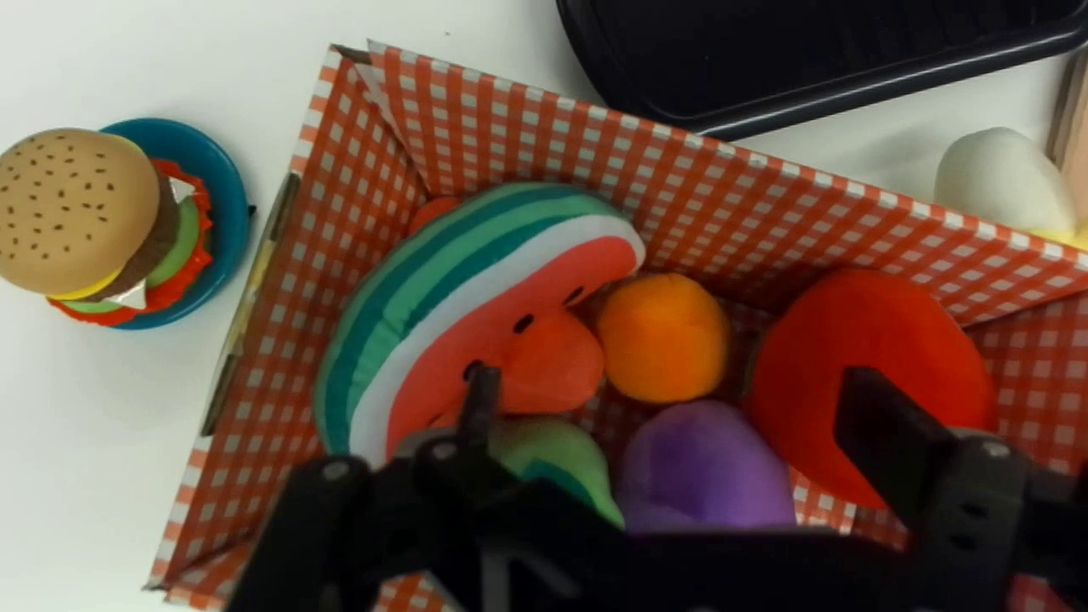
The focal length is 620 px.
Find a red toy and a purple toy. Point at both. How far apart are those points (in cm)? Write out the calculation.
Red toy: pixel (866, 340), depth ≈ 19.8 cm
Purple toy: pixel (705, 467), depth ≈ 21.4 cm
Offset across the image ≈ 6.5 cm
Depth offset = 21.4 - 19.8 = 1.6 cm
Total distance = √(offset across the image² + depth offset²) = √(6.5² + 1.6²) = 6.7 cm
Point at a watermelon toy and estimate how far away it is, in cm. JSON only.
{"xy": [390, 314], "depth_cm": 17.9}
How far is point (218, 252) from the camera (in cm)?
27.4
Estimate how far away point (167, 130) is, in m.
0.285
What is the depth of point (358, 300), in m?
0.186
